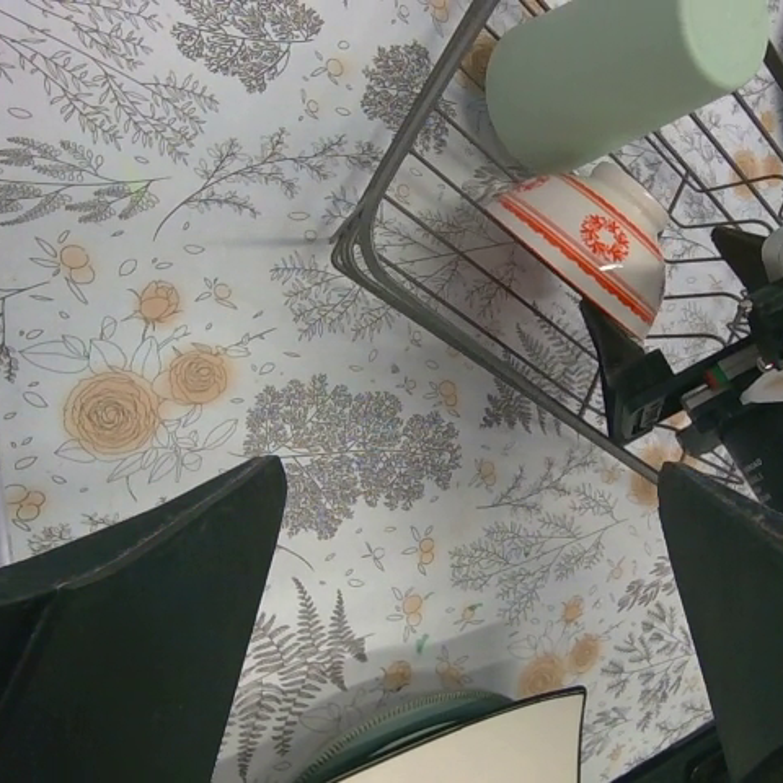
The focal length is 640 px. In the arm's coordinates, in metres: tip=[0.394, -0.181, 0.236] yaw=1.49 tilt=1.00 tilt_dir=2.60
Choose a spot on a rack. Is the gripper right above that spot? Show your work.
Rack: pixel (420, 243)
Spot straight below the gripper: (235, 423)
Error right in the picture: about 0.102 m
Error up in the picture: about 0.103 m
Picture right, in the arm's axes = (cos(yaw), sin(yaw)) = (cos(1.49), sin(1.49)) = (0.081, 0.997)
Picture up, in the arm's axes = (-sin(yaw), cos(yaw)) = (-0.997, 0.081)
Move = error right * picture right + error up * picture up = 0.102 * (0.081, 0.997) + 0.103 * (-0.997, 0.081) = (-0.094, 0.110) m
Goal = tip + move = (0.394, -0.181) + (-0.094, 0.110) = (0.300, -0.071) m
Length of the move = sqrt((-0.094)^2 + 0.110^2) = 0.145 m
Lined up (within 0.02 m)? 0.145 >= 0.02, so no
